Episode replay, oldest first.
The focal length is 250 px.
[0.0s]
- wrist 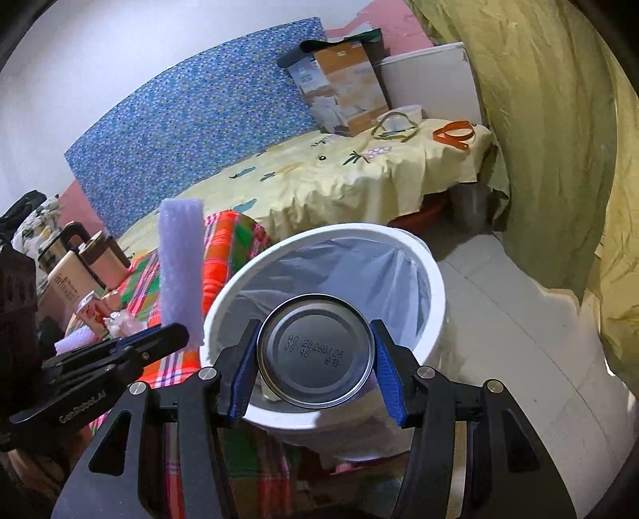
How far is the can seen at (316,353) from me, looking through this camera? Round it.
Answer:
4 in
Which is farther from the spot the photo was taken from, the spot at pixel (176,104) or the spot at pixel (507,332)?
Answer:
the spot at pixel (176,104)
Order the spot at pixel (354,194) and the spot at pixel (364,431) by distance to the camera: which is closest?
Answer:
the spot at pixel (364,431)
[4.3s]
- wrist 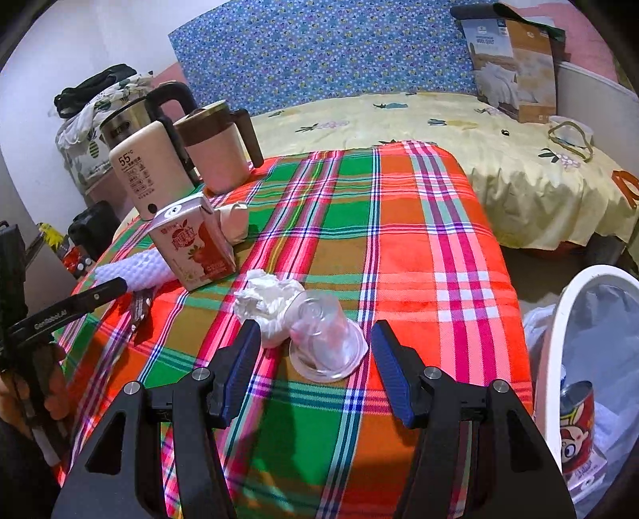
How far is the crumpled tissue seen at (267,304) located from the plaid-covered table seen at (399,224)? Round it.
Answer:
5 in
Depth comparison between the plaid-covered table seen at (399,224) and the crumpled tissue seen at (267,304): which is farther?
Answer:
the plaid-covered table
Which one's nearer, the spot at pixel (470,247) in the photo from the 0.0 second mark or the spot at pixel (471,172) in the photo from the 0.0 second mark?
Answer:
the spot at pixel (471,172) in the photo from the 0.0 second mark
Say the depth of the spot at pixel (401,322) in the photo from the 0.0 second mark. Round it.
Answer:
10 in
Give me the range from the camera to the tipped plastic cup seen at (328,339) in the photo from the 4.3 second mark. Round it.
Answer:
5 in
